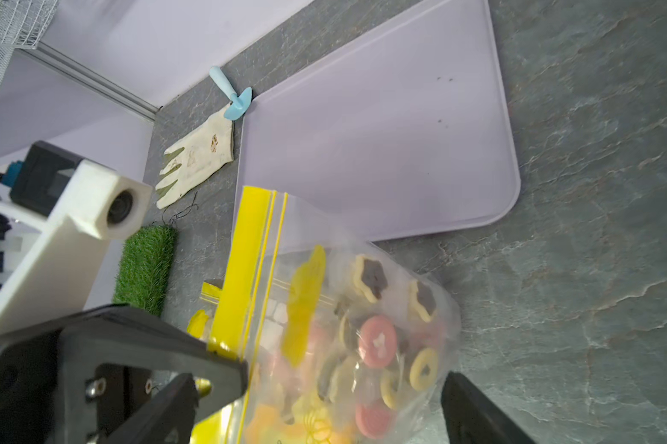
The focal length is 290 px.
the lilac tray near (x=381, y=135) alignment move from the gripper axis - right 8 centimeters, up 3 centimeters
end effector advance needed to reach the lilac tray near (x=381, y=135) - 30 centimeters
